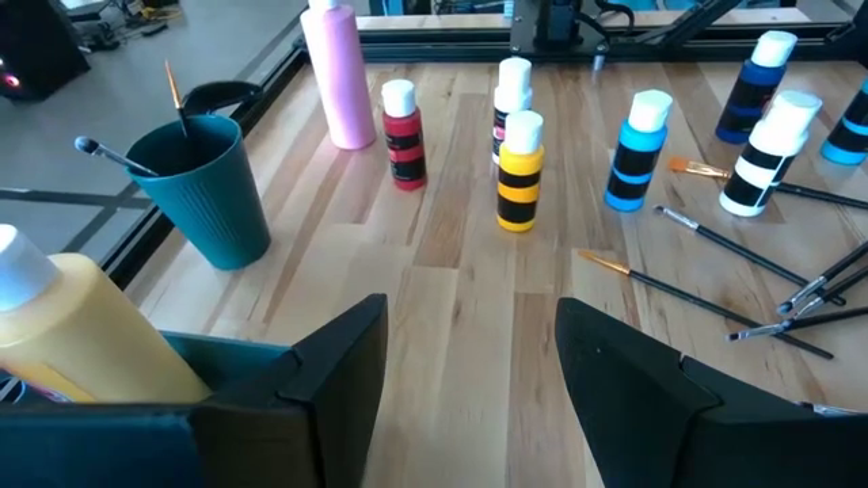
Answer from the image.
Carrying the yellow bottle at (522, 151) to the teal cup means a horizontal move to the left in the frame.
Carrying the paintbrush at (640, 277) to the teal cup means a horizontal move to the left in the frame.
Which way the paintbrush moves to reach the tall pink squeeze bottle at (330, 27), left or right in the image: left.
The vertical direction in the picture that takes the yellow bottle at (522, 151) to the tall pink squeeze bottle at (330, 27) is up.
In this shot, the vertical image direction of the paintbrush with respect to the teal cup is down.
